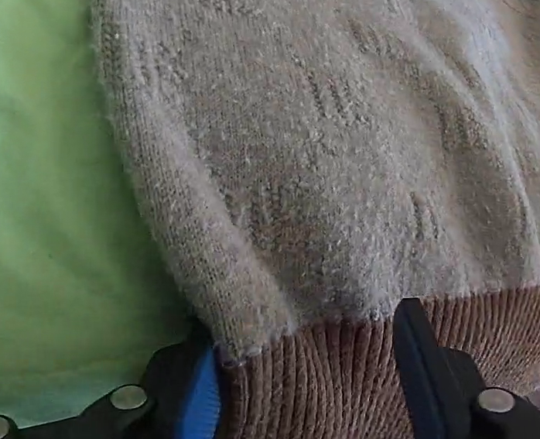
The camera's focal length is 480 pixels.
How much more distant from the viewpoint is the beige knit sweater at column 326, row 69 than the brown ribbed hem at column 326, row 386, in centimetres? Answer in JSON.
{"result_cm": 3.3}

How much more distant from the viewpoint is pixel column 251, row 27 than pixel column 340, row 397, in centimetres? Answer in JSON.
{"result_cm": 2.1}

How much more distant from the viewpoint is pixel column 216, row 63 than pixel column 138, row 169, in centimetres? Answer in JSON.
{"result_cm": 2.1}

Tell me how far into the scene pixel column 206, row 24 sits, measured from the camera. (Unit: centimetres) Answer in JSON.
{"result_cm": 13.2}

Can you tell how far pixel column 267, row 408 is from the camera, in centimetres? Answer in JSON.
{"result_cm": 10.6}

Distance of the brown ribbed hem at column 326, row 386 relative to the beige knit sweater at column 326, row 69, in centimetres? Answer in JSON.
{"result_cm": 9.8}

